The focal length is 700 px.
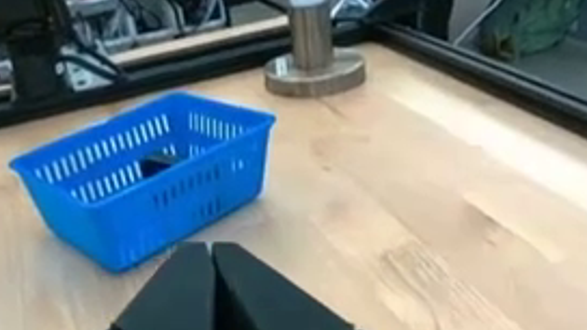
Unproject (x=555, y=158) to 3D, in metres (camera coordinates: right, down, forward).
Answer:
(0.168, -0.005, 0.508)

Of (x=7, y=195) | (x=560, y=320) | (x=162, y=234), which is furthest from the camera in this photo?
(x=7, y=195)

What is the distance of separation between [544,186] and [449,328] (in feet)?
0.511

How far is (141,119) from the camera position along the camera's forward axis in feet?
1.699

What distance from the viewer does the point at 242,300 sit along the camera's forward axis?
8.4 cm

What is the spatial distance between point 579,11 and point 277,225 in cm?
284.0

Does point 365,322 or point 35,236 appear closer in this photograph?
point 365,322

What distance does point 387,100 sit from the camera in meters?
0.633

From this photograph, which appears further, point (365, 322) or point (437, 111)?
point (437, 111)

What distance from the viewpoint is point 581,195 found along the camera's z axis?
18.26 inches

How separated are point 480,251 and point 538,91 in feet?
0.693

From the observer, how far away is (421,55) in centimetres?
71.9

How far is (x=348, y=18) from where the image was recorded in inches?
31.04

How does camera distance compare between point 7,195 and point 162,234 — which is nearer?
point 162,234

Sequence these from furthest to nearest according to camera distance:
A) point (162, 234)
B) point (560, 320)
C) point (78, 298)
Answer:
point (162, 234) > point (78, 298) > point (560, 320)

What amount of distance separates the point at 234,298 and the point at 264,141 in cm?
38.9

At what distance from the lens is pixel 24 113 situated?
676mm

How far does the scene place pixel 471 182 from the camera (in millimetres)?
488

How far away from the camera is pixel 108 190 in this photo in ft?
1.644

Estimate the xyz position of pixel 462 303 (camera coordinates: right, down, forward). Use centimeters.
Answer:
(8.2, 6.9, 37.7)

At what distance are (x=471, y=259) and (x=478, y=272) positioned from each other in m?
0.012

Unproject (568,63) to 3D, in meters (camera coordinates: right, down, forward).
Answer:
(1.013, -0.388, 2.912)

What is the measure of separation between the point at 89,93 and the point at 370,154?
313 mm
